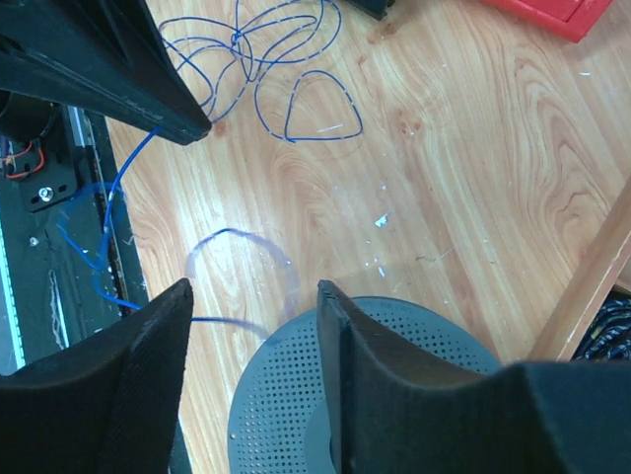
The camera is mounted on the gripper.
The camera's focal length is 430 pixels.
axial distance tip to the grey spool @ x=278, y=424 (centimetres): 0.8
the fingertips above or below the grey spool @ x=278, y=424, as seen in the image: above
